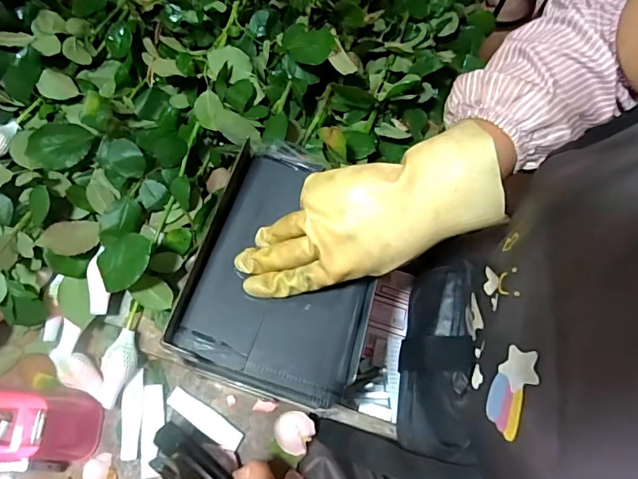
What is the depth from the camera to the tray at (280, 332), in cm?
40.9
